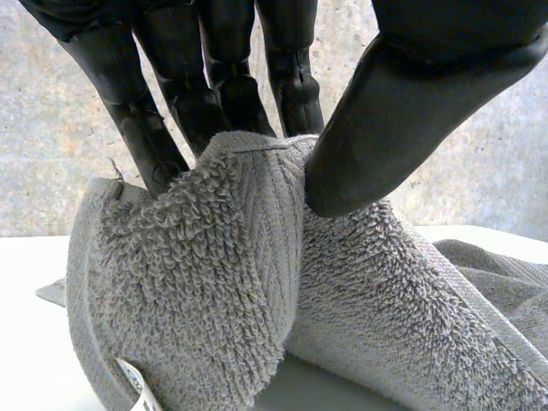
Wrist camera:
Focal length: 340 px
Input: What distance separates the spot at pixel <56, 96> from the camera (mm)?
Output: 499mm
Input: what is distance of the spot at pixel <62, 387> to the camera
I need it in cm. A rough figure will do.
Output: 23cm
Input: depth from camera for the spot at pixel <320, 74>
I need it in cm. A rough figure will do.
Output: 66cm
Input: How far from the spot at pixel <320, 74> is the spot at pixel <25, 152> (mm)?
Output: 525mm
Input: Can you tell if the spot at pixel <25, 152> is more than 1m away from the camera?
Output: no
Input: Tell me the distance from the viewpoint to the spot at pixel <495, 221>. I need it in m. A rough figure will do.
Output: 0.97m
